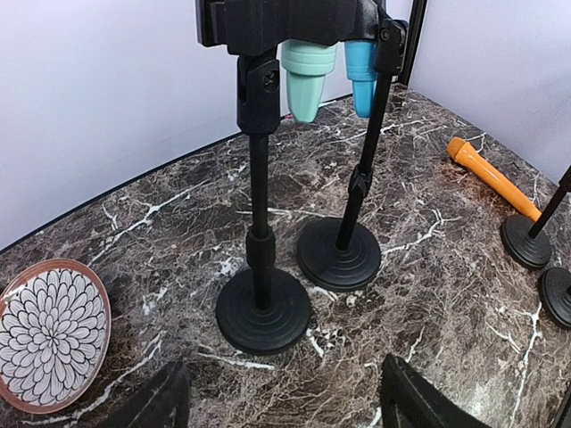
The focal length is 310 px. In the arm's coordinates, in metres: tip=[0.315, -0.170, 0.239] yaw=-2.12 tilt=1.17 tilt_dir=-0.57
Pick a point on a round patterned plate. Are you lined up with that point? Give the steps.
Round patterned plate: pixel (54, 307)
Going straight down, the gripper lands at: (277, 423)
Gap right in the image ≈ -0.295 m
Gap up in the image ≈ 0.107 m
Image right, in the arm's axes = (cos(yaw), sin(yaw)) = (cos(-2.12), sin(-2.12)) = (-0.522, -0.853)
Image up, in the arm's axes = (-sin(yaw), cos(yaw)) = (0.853, -0.522)
Move = gap right · image right + gap up · image up = -0.295 · (-0.522, -0.853) + 0.107 · (0.853, -0.522) = (0.245, 0.196) m
Target = tip + move = (0.315, -0.170) + (0.245, 0.196) = (0.560, 0.026) m
Length of the move = √(0.245² + 0.196²) = 0.314 m
Lined up (within 0.02 m)? 0.314 ≥ 0.02, so no
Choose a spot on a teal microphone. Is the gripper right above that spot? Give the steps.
Teal microphone: pixel (308, 61)
Going straight down, the gripper lands at: (277, 423)
Gap right in the image ≈ 0.015 m
Gap up in the image ≈ 0.143 m
Image right, in the arm's axes = (cos(yaw), sin(yaw)) = (cos(-2.12), sin(-2.12)) = (-0.522, -0.853)
Image up, in the arm's axes = (-sin(yaw), cos(yaw)) = (0.853, -0.522)
Move = gap right · image right + gap up · image up = 0.015 · (-0.522, -0.853) + 0.143 · (0.853, -0.522) = (0.114, -0.087) m
Target = tip + move = (0.315, -0.170) + (0.114, -0.087) = (0.429, -0.257) m
Length of the move = √(0.114² + (-0.087)²) = 0.143 m
Lined up (within 0.02 m)? 0.143 ≥ 0.02, so no
